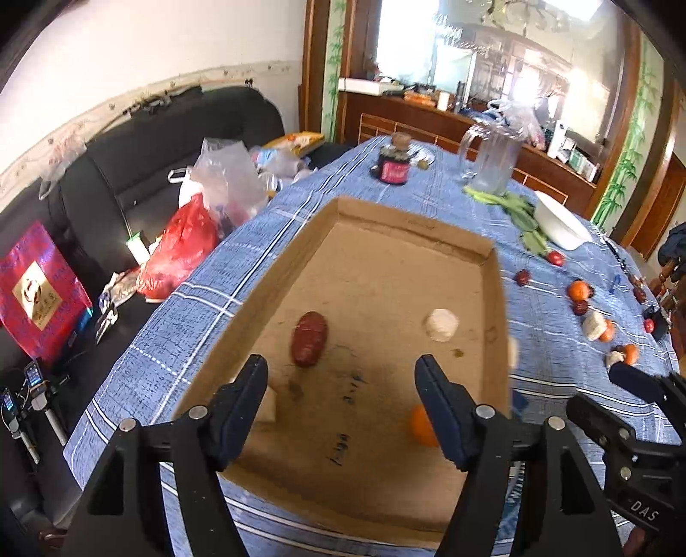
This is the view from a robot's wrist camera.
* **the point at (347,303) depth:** 24.4cm
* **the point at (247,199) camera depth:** 68.4cm
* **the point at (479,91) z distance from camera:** 84.1cm
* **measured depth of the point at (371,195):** 38.3cm
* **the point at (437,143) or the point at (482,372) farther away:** The point at (437,143)
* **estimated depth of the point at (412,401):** 18.3cm
